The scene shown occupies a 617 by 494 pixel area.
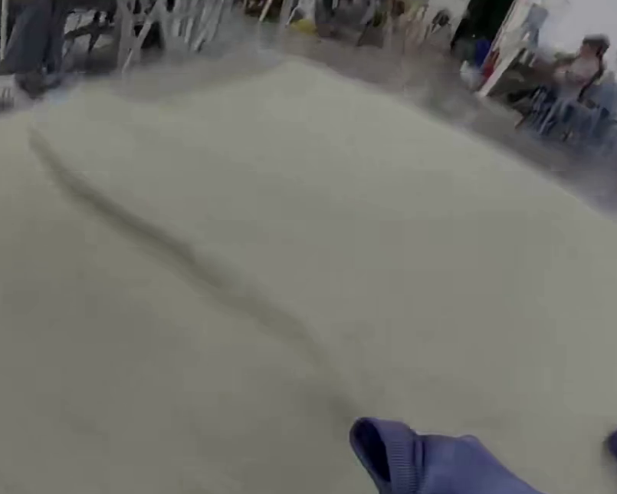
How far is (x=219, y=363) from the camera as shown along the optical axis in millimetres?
375

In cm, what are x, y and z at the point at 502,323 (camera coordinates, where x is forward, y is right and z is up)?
(51.1, 24.6, -9.4)

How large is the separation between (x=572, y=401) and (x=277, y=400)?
0.350m

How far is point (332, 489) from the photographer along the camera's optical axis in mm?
302

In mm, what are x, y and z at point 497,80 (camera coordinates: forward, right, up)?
(3857, 1760, 1701)

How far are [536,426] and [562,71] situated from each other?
181.58 inches

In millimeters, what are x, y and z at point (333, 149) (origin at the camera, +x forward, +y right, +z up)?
(788, 40, 177)

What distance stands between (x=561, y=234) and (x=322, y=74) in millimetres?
789

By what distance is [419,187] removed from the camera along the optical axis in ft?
2.504

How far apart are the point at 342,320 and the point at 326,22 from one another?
14.864 feet

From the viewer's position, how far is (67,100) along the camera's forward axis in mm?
728

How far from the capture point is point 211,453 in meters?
0.307

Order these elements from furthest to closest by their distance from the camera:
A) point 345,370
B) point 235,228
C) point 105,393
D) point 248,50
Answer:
point 248,50
point 235,228
point 345,370
point 105,393

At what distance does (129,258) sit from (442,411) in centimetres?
35.9

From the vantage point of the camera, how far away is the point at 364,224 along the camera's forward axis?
612 mm

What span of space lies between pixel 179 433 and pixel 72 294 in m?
0.184

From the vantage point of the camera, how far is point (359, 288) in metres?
0.500

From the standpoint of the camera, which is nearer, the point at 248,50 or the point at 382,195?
the point at 382,195

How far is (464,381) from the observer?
42.0 centimetres

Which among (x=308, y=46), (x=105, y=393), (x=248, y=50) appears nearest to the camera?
(x=105, y=393)

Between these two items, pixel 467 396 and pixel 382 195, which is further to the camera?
pixel 382 195

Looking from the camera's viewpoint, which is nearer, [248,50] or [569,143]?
[248,50]

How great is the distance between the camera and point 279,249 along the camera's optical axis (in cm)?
51.9
